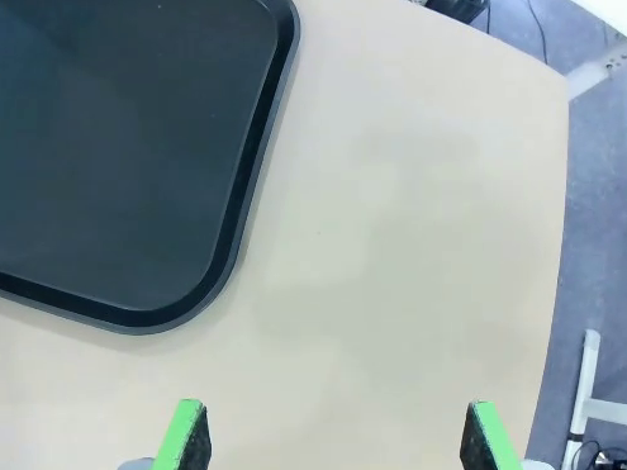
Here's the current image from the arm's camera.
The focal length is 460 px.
Depth comparison between pixel 573,108 and pixel 352,317: which is farther?
(A) pixel 352,317 (B) pixel 573,108
=> (B)
what depth is pixel 44,427 at
(A) 24.3 centimetres (B) 12.8 centimetres
=> (A)
Checking: how far is pixel 227,295 from pixel 573,108?
(A) 88.4 centimetres (B) 157.6 centimetres (C) 501.3 centimetres (D) 281.1 centimetres
=> (B)
